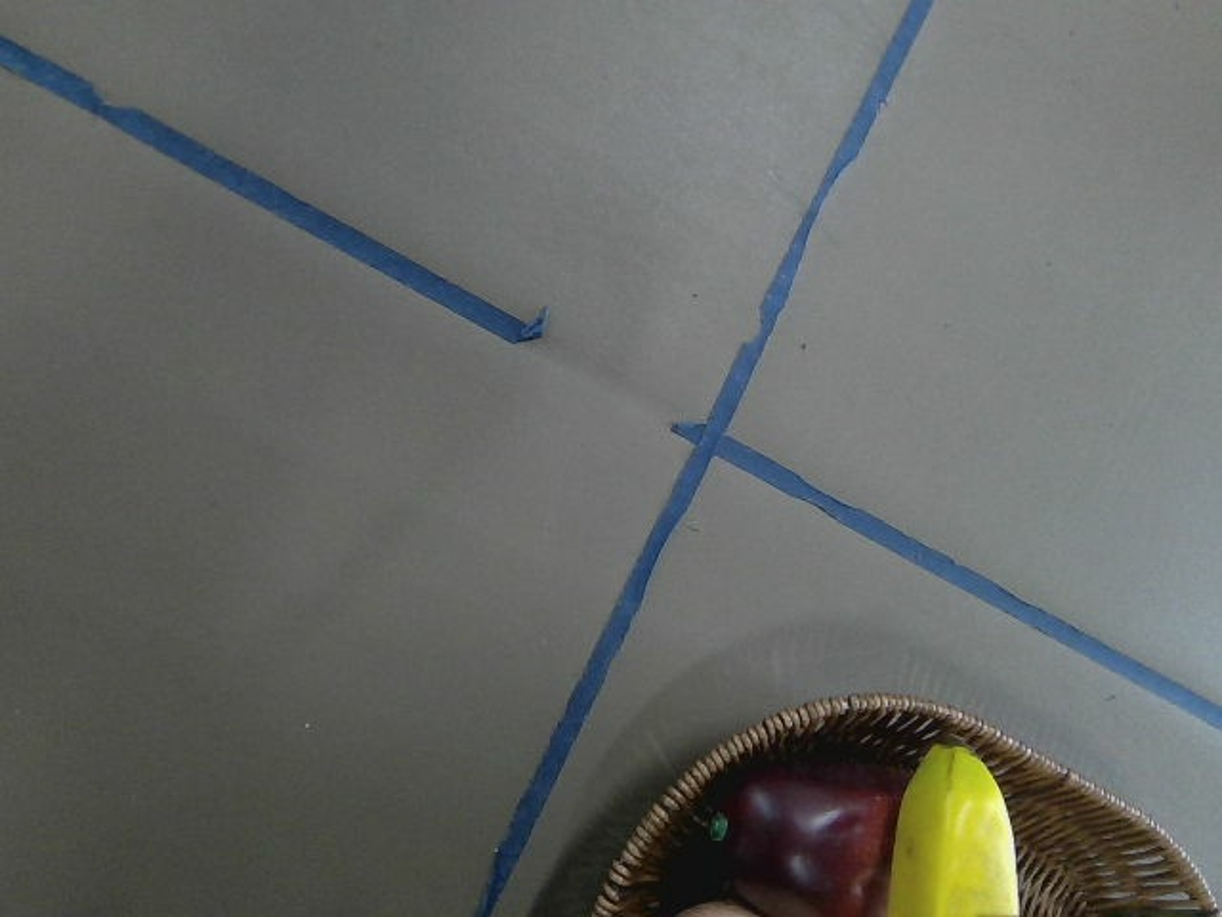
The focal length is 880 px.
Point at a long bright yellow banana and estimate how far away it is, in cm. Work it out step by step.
Pixel: (951, 860)
Edges: (898, 831), (1011, 831)
Apparent span = 1011 - 898 = 113 px
Physical span: about 3.8 cm
Depth = focal length * physical span / apparent span = 880 * 3.8 / 113 = 29.6 cm
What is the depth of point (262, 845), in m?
0.33
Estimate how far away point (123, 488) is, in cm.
32.4
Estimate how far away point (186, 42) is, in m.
0.33
